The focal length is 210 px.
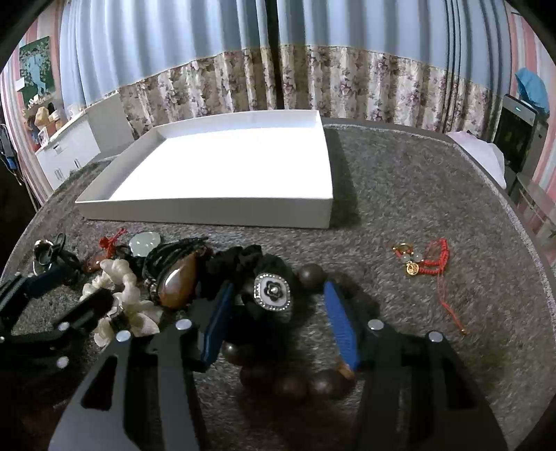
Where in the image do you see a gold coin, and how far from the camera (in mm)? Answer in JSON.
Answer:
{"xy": [412, 268], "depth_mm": 141}

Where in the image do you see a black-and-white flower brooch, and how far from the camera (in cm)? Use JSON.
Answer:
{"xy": [273, 291], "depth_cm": 10.8}

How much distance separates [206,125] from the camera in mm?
352

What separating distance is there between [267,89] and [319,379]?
57.42 inches

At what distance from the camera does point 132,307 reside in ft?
0.38

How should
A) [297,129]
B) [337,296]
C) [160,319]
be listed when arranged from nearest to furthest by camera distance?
[337,296]
[160,319]
[297,129]

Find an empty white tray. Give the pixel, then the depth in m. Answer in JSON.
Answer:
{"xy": [209, 215], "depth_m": 0.183}

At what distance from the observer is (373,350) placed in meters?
0.06

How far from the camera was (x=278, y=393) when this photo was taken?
0.293 feet

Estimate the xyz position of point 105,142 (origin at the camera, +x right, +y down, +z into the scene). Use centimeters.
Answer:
(-101.9, -50.8, 87.2)

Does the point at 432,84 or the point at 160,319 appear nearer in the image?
the point at 160,319

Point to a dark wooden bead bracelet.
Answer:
(292,385)

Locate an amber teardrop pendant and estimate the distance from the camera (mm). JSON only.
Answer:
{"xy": [177, 284], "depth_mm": 120}

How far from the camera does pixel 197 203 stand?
17.4cm

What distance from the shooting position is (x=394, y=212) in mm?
190

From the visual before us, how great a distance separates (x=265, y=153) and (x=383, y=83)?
137.2cm

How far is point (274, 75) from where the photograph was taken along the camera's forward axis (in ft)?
3.68

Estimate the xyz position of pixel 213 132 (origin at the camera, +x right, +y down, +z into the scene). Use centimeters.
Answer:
(-12.3, -18.1, 35.9)

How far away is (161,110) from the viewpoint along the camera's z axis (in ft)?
4.25

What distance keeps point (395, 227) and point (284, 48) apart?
134.0cm

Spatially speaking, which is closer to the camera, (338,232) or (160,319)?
(160,319)

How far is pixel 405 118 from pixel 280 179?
1.53 m
